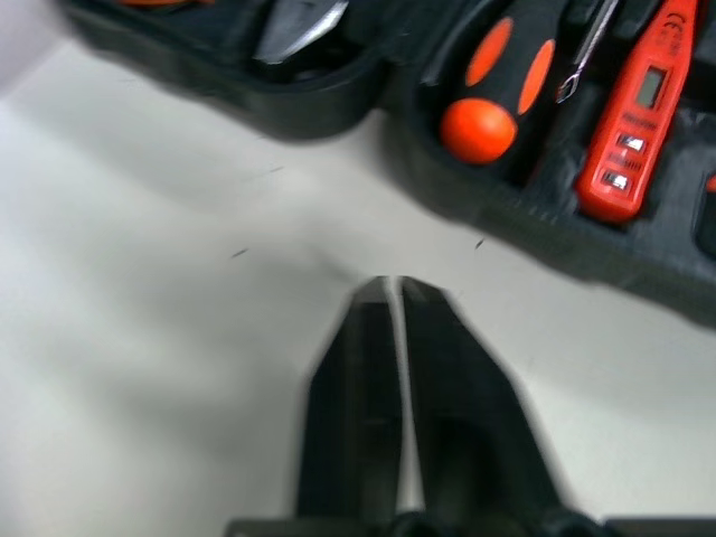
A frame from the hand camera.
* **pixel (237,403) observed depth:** 0.112m
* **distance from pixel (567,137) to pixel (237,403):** 0.115m
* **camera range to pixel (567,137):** 0.124m
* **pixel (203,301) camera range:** 0.123m
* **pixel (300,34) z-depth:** 0.129m
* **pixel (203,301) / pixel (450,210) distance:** 0.075m
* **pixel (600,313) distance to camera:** 0.119m
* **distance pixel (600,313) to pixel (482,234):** 0.038m
